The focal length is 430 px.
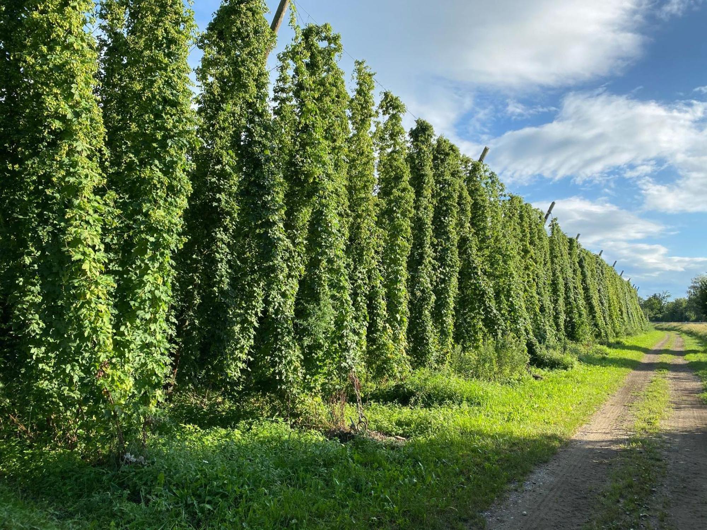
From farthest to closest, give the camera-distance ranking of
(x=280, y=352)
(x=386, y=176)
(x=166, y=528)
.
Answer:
1. (x=386, y=176)
2. (x=280, y=352)
3. (x=166, y=528)

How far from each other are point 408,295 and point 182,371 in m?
7.80

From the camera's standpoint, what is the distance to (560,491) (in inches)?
248

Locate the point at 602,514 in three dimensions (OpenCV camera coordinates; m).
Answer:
(3.13, 3.14, 5.45)

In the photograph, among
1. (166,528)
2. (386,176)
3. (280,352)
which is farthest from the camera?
(386,176)

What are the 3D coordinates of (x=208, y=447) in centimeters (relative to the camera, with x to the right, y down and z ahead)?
(-237, 298, 707)

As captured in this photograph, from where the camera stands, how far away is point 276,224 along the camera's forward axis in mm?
9789

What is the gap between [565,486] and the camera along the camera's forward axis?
6.48 metres

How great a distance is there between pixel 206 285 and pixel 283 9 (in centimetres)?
733

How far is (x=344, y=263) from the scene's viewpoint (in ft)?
35.6

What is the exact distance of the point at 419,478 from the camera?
6562 mm

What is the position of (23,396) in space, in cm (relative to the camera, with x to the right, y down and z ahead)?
(-523, 209, 688)

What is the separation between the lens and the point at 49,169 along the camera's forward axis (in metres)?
5.82

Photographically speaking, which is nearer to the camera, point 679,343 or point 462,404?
point 462,404

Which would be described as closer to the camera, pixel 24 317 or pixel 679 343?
pixel 24 317

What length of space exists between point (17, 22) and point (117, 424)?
20.8 ft

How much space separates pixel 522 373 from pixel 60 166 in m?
16.3

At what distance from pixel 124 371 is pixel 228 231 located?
4.17m

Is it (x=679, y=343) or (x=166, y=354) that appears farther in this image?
(x=679, y=343)

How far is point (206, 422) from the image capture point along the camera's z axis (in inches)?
385

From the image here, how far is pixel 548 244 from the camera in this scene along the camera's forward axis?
30.1 meters

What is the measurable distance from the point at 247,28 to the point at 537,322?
67.5ft

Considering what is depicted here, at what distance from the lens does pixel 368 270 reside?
1273 centimetres
